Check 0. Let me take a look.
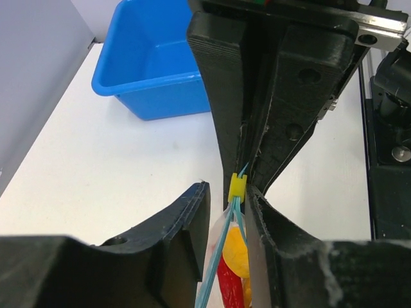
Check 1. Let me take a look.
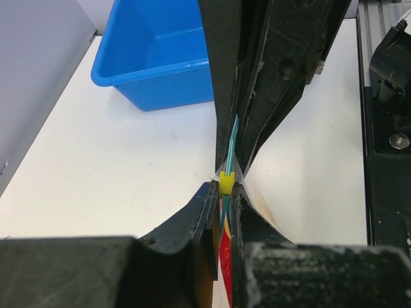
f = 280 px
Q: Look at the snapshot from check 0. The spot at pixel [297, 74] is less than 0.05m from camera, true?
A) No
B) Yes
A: A) No
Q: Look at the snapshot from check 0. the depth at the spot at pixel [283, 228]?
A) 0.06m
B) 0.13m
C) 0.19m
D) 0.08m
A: D) 0.08m
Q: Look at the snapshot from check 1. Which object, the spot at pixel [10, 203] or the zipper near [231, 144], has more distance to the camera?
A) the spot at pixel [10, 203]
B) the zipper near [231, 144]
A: A) the spot at pixel [10, 203]
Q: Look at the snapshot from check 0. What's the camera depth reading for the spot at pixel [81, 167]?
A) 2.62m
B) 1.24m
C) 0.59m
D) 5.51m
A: C) 0.59m
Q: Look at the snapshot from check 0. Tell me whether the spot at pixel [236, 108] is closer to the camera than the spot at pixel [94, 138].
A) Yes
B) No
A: A) Yes
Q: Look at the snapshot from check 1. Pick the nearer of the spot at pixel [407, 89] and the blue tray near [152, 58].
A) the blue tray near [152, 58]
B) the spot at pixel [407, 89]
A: B) the spot at pixel [407, 89]
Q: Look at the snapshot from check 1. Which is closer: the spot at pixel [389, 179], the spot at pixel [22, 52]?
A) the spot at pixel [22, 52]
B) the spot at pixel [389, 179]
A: B) the spot at pixel [389, 179]
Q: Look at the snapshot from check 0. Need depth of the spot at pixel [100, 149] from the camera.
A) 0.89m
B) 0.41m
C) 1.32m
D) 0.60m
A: D) 0.60m
